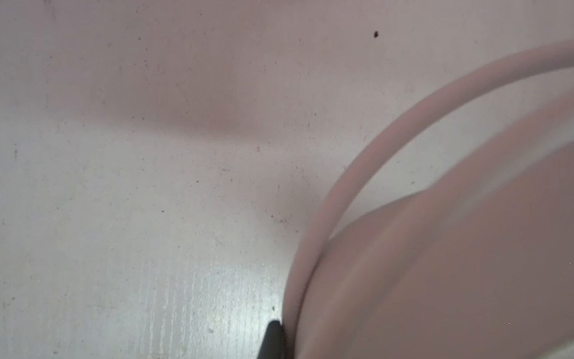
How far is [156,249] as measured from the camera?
152 millimetres

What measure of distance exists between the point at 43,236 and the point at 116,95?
65mm

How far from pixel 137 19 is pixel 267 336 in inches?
4.62

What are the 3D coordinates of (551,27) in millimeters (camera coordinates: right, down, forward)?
(120, -65, 146)

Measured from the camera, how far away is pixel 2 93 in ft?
0.426

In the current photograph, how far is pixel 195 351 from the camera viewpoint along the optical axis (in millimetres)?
166

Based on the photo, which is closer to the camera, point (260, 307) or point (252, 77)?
point (252, 77)

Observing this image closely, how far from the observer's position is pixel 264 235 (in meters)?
0.156

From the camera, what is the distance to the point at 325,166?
151mm

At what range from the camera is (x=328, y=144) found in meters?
0.148

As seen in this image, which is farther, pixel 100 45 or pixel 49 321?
pixel 49 321

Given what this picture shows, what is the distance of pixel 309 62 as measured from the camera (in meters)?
0.139

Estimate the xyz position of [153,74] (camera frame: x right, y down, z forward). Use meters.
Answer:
(-0.054, -0.040, 0.134)

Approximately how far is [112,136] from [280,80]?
0.073 meters

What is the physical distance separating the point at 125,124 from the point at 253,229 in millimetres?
69

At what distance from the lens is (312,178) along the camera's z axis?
0.497 feet

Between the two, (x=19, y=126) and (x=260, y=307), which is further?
(x=260, y=307)
